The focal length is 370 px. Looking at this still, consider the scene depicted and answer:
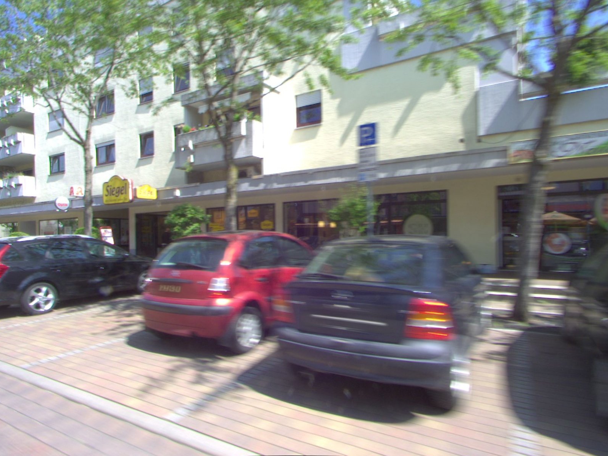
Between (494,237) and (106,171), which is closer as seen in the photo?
(494,237)

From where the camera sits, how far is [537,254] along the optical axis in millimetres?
5950

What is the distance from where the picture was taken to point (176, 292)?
4597 millimetres

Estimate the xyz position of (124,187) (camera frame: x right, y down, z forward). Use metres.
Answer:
(-7.90, -1.69, 16.26)

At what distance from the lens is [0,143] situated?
25.6 metres

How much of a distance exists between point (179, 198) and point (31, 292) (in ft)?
26.7

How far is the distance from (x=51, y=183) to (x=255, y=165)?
54.6 feet

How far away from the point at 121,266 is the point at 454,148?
9.97 m

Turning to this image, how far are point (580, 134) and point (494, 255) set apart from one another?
146 inches

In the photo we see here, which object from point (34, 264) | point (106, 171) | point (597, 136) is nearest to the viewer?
point (34, 264)

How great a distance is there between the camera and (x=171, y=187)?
49.1 feet

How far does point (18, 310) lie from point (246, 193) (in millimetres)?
8170

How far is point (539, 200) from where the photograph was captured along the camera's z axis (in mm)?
5809

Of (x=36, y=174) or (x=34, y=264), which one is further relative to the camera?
(x=36, y=174)

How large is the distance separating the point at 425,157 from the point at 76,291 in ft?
33.8

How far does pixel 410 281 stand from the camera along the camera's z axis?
3.48 metres

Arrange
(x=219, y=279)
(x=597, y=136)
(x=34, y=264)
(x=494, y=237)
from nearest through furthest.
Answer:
(x=219, y=279)
(x=34, y=264)
(x=597, y=136)
(x=494, y=237)

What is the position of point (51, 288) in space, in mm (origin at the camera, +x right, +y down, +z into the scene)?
(-5119, 1175, 7395)

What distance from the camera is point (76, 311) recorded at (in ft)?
24.4

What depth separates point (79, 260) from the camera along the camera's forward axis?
7998 millimetres

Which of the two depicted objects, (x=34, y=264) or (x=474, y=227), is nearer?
(x=34, y=264)

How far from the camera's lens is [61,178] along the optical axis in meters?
23.3

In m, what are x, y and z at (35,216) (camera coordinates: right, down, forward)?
(-18.24, -0.79, 24.91)
